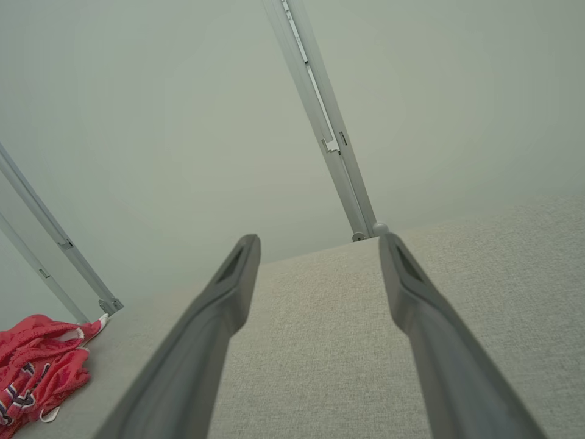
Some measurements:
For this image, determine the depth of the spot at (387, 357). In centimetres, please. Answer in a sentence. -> That's 26.5 centimetres.
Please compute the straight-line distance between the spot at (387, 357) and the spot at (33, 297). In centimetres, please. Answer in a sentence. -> I get 114.3 centimetres.
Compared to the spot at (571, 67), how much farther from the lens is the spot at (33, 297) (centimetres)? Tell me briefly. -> Around 41.3 centimetres deeper.
